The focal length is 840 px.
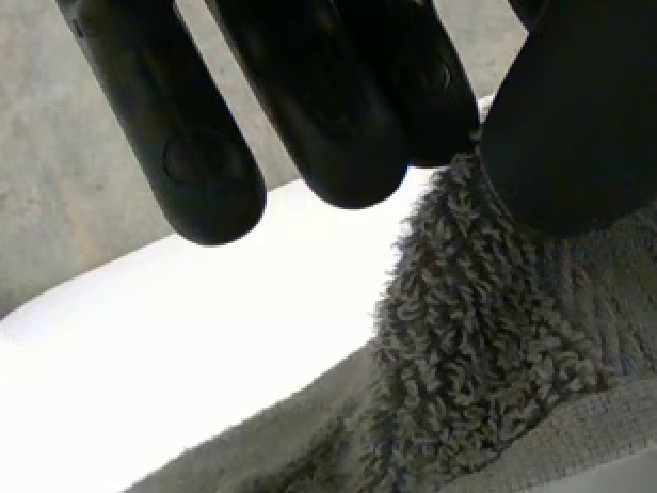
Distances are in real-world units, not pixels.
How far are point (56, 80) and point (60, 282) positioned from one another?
157 mm

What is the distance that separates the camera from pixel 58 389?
47.7 cm

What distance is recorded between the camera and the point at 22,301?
684 mm

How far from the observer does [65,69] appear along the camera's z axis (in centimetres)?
63.5

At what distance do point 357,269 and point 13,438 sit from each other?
0.189 m

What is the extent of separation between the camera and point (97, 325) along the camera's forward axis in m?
0.550

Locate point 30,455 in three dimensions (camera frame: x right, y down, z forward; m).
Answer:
(-0.136, 0.097, 0.414)

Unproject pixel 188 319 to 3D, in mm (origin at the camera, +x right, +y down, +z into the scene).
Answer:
(-76, 40, 484)

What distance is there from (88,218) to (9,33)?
0.475ft

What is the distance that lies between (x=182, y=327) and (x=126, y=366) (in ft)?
0.115

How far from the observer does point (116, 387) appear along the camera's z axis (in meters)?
0.441

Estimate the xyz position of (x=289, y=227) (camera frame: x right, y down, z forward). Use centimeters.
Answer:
(-2.4, -1.3, 55.9)

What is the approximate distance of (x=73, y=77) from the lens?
637 mm

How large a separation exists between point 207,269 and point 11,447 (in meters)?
0.164

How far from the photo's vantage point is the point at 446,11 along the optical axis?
0.636 metres

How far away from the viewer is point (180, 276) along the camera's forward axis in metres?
0.565

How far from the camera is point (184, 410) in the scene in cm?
37.7
